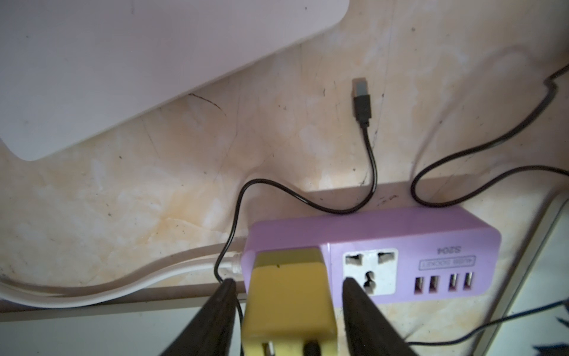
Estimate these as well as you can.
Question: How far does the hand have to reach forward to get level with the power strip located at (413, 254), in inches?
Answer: 1.0 in

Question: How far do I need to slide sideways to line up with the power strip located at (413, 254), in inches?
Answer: 3.1 in right

